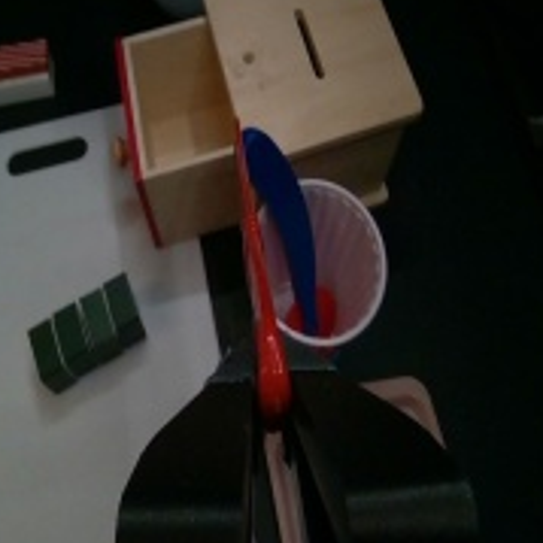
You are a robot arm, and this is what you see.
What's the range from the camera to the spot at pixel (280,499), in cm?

The camera is 38.1 cm from the spot at pixel (280,499).

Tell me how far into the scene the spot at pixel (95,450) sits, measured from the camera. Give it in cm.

Around 38.8 cm.

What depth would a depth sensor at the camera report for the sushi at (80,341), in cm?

The camera is 38.2 cm from the sushi at (80,341).

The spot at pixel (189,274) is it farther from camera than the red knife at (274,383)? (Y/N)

Y.

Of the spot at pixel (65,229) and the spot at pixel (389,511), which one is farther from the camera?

Probably the spot at pixel (65,229).

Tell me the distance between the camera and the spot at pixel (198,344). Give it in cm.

Somewhere near 42.6 cm.

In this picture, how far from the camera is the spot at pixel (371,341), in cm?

Approximately 43.6 cm.

